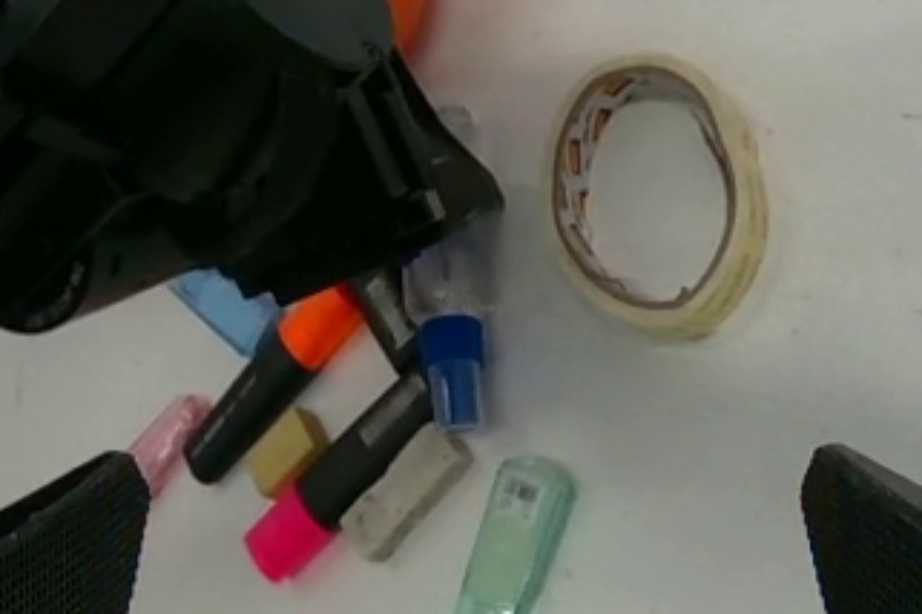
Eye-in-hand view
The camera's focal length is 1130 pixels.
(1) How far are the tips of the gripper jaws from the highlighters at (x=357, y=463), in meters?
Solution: Looks like 0.277 meters.
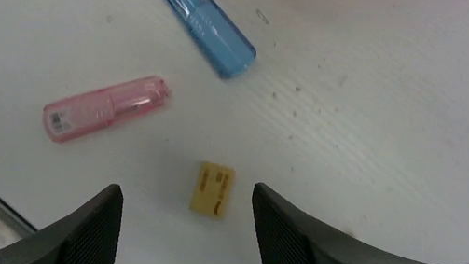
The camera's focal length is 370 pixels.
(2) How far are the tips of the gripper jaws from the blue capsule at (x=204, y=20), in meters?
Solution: Looks like 0.122 meters.
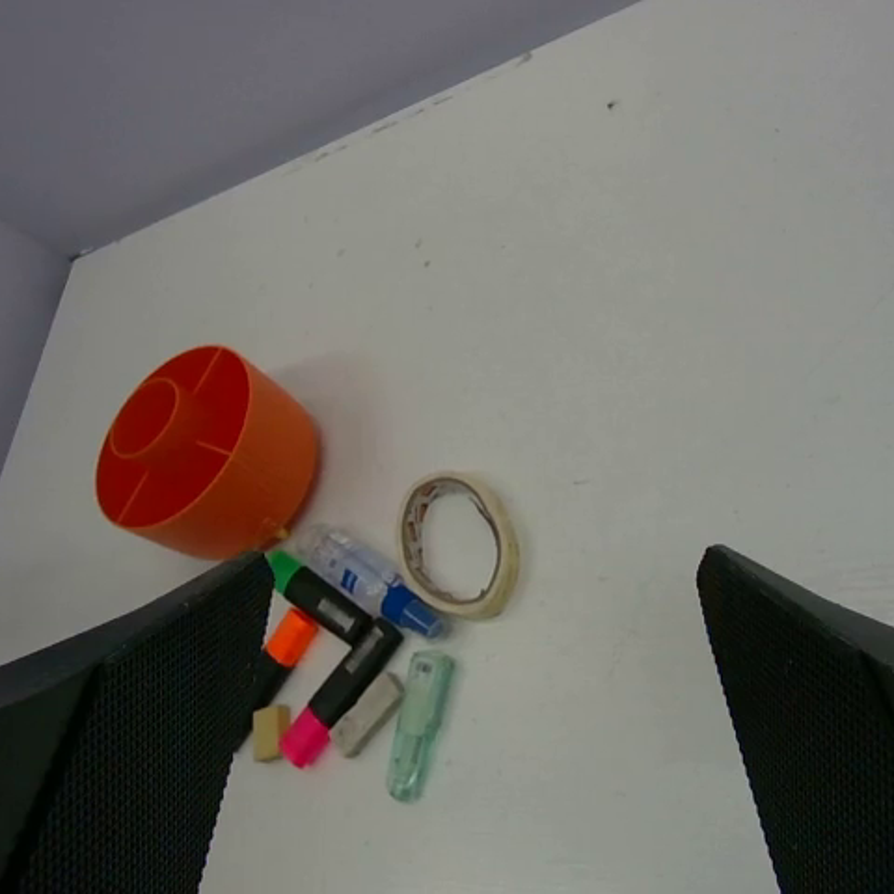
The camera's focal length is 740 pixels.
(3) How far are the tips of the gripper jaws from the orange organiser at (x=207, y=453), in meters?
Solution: Looks like 0.415 meters.
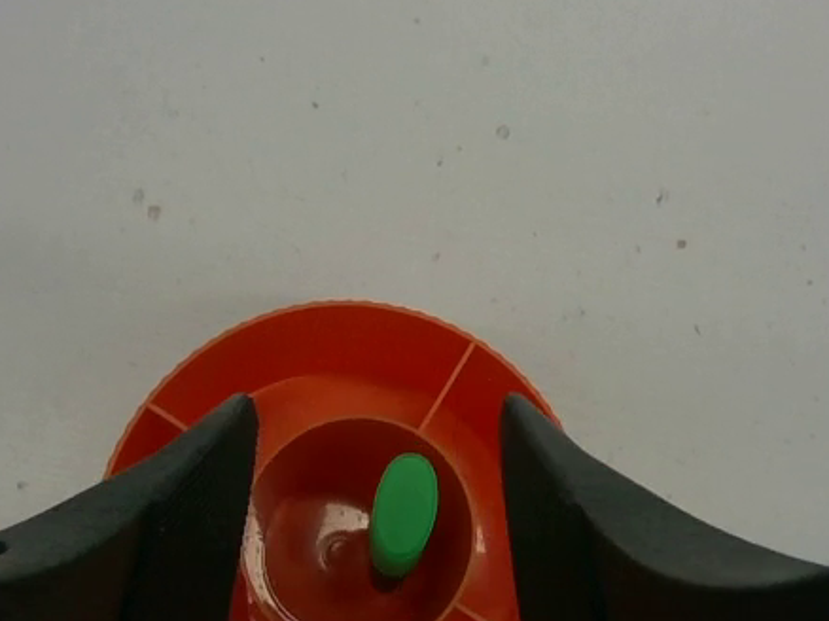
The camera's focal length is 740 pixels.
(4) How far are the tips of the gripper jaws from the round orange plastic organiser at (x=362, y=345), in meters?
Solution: Looks like 0.100 meters.
